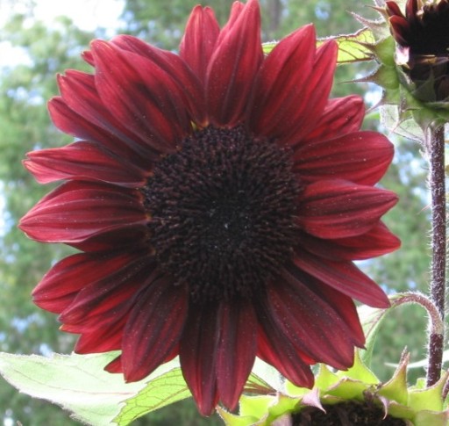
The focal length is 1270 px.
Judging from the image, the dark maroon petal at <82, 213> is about 4.7 cm long.
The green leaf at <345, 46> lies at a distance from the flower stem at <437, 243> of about 9.2 cm.
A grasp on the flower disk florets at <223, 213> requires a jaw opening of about 5.9 cm.
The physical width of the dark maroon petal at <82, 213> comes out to 2.3 cm.
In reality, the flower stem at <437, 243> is 0.6 cm wide.
